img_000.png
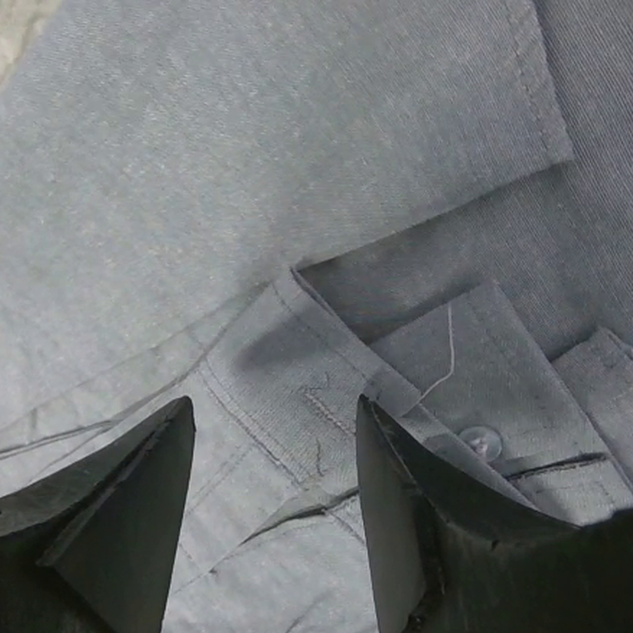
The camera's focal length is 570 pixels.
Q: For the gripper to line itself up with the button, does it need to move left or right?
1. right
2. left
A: 1
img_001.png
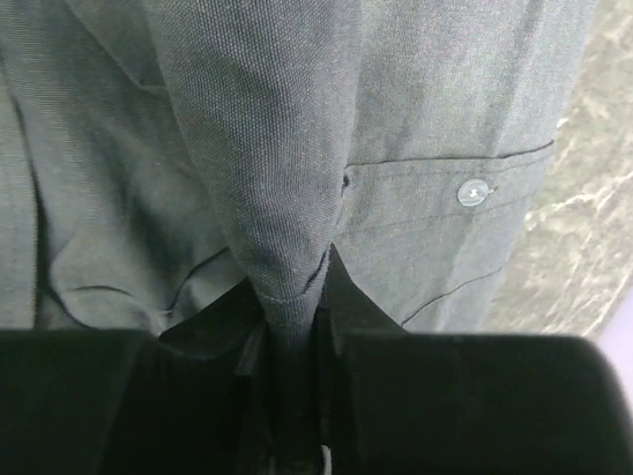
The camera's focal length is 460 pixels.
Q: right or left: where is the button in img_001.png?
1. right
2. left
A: 1
